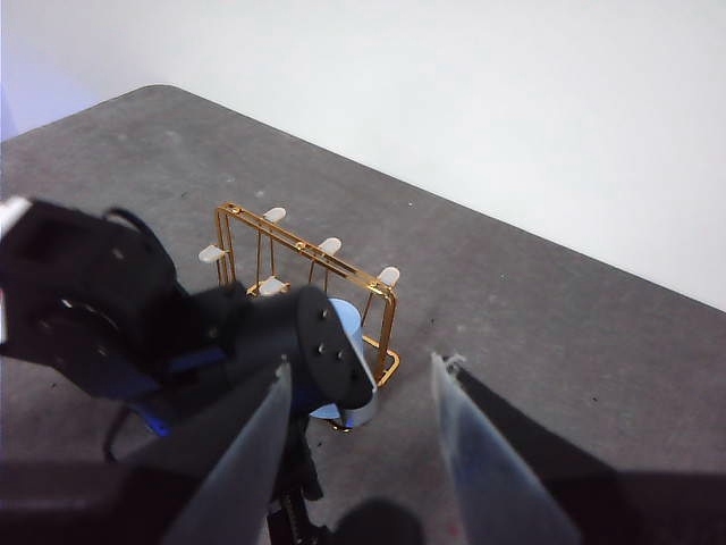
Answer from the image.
In the real scene, the spot at x=172, y=82 and the spot at x=695, y=410 are separated by 107.5 cm, point to point.
Measured from the camera, the spot at x=336, y=291 is 71.8 cm away.
Looking through the camera, the spot at x=172, y=82 is about 105.7 cm away.
Measured from the camera, the spot at x=148, y=114 is 98.0 cm away.
The spot at x=656, y=351 lies at roughly 71.5 cm from the camera.
From the camera's viewpoint, the farther of the spot at x=458, y=374 and the spot at x=695, y=410 is the spot at x=695, y=410.
